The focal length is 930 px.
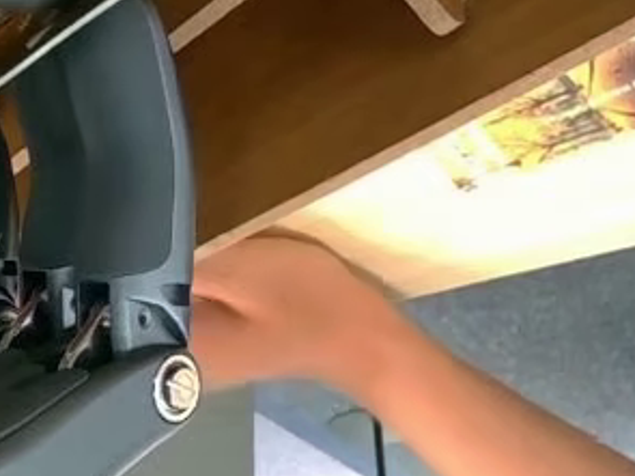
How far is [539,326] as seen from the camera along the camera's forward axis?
2.346 m

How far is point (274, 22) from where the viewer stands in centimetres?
17.6

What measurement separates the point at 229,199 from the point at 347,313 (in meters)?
0.257

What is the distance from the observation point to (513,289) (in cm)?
218.3

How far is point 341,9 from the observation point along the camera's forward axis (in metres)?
0.163

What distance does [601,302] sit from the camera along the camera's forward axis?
7.395 ft

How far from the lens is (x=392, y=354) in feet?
1.360

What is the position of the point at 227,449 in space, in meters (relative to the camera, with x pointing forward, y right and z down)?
(1.118, -0.111, 0.252)

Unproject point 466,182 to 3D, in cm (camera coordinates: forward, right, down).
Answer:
(39.6, 5.8, -2.3)

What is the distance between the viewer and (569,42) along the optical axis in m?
0.125

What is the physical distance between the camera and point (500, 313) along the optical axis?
2.279 metres

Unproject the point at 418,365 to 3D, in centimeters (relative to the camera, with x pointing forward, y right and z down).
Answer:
(41.5, 4.0, 5.4)

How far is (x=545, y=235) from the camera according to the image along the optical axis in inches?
17.24
